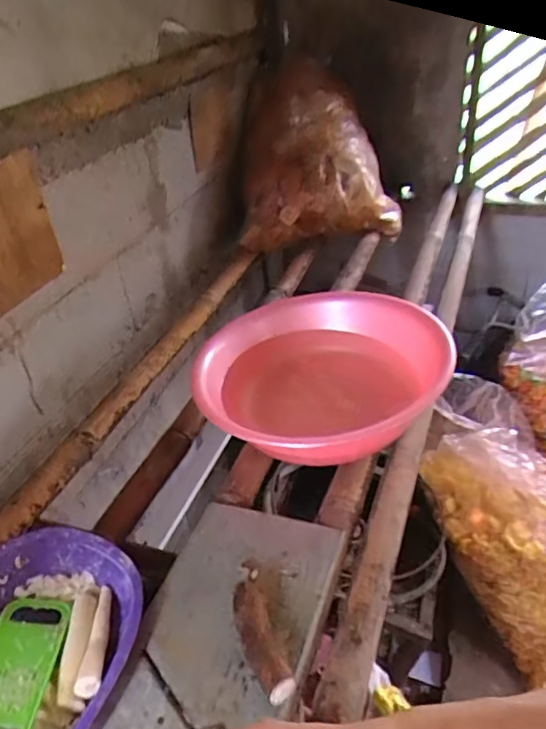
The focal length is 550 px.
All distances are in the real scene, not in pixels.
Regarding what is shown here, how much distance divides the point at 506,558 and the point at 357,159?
40.64 inches

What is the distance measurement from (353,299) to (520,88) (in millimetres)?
1042

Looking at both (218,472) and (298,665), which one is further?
(218,472)

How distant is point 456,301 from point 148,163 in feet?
2.46

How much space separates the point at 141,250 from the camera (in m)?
1.26

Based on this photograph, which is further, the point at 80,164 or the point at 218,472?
the point at 218,472

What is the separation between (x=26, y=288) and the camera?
0.96m

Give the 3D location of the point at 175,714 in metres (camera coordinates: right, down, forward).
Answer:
(-0.102, 0.366, 0.581)

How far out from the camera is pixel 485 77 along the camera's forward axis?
1.46 metres

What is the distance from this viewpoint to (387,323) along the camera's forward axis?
1.07 metres

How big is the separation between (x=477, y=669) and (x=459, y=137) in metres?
1.49

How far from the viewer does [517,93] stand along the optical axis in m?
1.61

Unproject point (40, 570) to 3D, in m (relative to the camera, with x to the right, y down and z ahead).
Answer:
(-0.302, 0.268, 0.719)

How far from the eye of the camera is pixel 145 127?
1154 millimetres

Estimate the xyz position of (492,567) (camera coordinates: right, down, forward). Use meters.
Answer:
(0.525, 0.487, 1.327)

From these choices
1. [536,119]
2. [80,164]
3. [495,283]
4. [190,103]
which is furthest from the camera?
[495,283]

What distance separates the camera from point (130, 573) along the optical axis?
0.69 m

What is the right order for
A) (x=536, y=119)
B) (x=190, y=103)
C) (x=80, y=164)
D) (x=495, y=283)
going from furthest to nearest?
(x=495, y=283), (x=536, y=119), (x=190, y=103), (x=80, y=164)

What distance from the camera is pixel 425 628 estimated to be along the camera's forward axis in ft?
4.11

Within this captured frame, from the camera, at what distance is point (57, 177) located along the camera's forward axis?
95.9 centimetres

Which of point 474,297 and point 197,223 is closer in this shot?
point 197,223

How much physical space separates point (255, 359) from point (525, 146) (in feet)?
4.07

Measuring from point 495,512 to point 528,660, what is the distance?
38.0 centimetres
